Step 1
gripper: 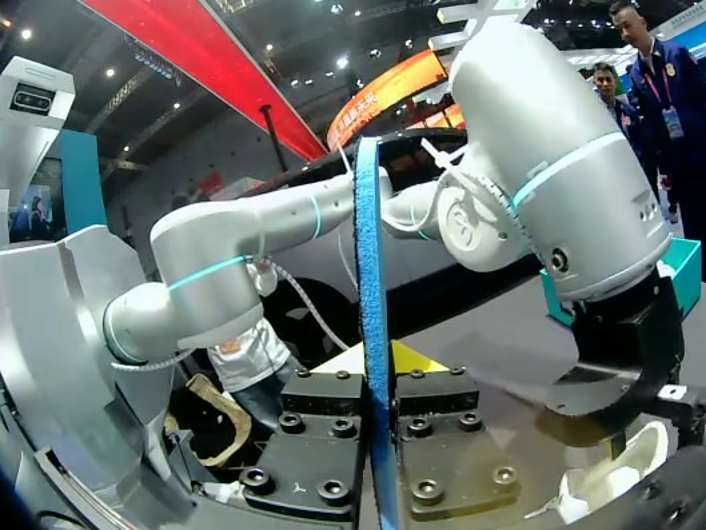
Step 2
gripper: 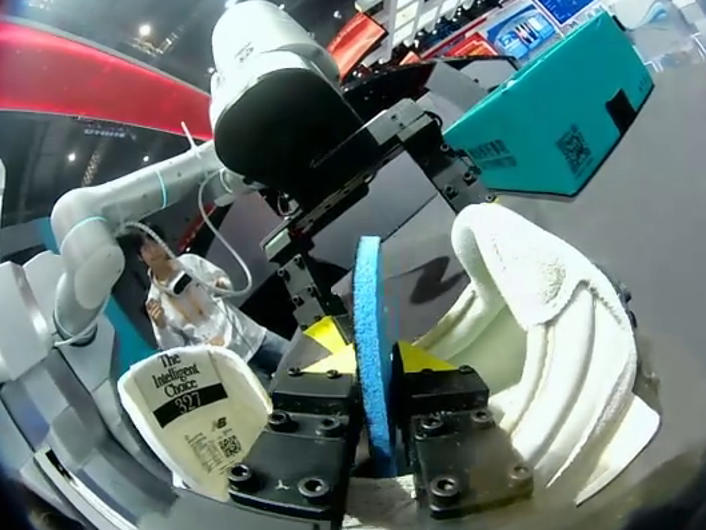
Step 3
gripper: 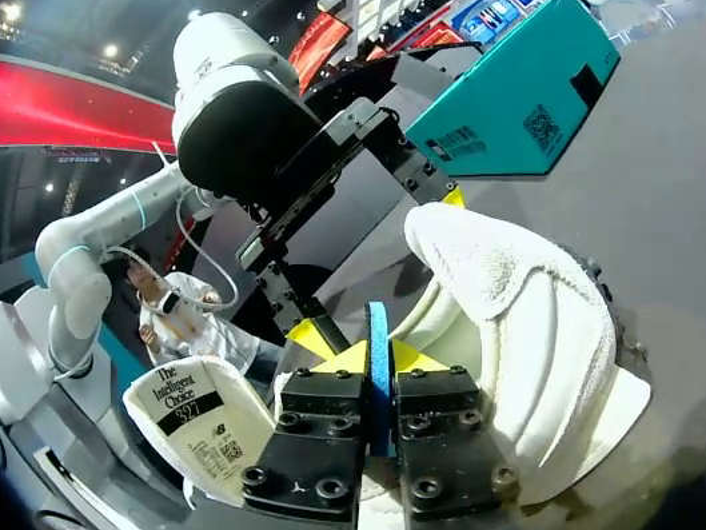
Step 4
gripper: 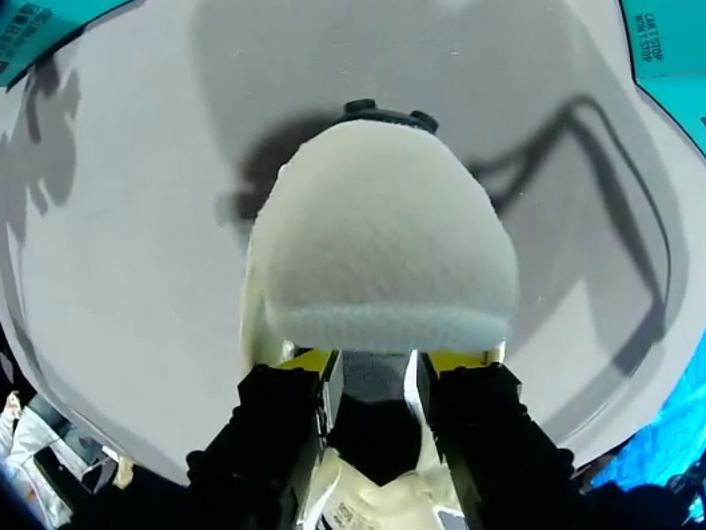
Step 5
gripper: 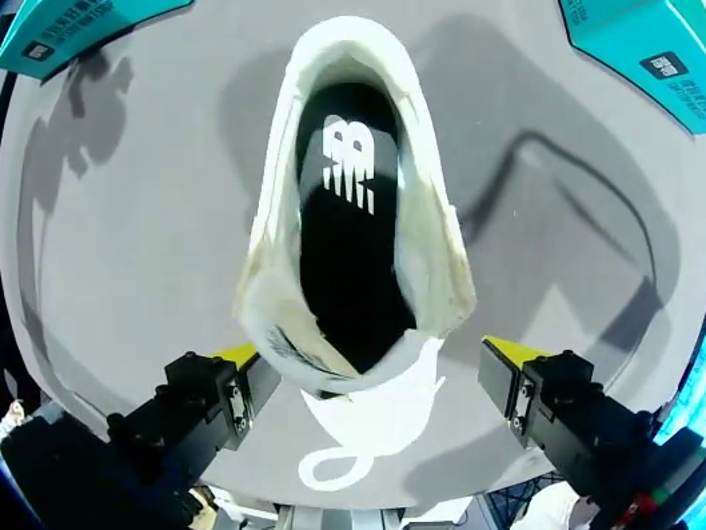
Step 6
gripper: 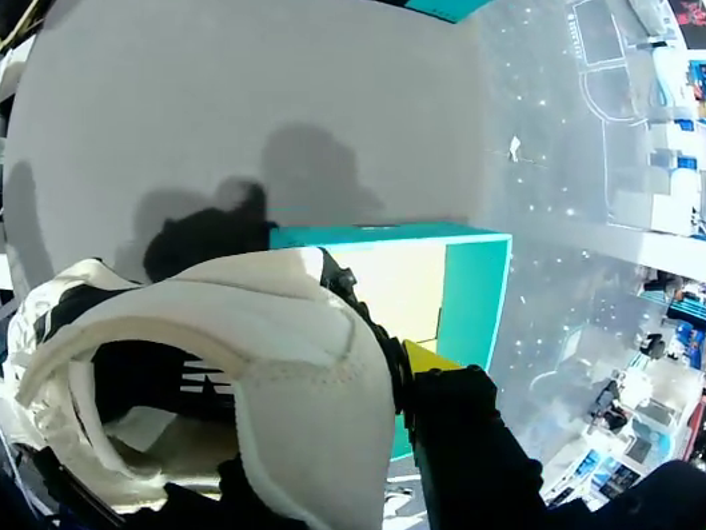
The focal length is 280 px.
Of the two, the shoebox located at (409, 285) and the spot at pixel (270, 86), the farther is the shoebox located at (409, 285).
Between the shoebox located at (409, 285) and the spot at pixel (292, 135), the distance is one foot.
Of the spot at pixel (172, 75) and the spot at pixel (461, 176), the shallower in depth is the spot at pixel (172, 75).
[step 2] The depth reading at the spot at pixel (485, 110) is one foot.
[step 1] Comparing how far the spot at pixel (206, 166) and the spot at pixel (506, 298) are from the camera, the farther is the spot at pixel (206, 166).
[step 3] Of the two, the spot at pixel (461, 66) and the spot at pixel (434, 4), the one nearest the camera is the spot at pixel (461, 66).
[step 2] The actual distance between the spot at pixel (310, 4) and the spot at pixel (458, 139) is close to twenty-one feet.
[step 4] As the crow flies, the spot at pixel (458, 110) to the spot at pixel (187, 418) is one foot.
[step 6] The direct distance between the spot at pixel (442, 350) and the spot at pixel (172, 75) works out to two feet.
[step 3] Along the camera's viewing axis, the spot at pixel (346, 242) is nine feet out.
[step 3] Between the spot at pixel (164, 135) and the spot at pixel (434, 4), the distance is twenty-four feet.
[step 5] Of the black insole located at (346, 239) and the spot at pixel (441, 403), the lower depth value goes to the black insole located at (346, 239).
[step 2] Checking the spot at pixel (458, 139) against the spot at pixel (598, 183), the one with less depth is the spot at pixel (598, 183).
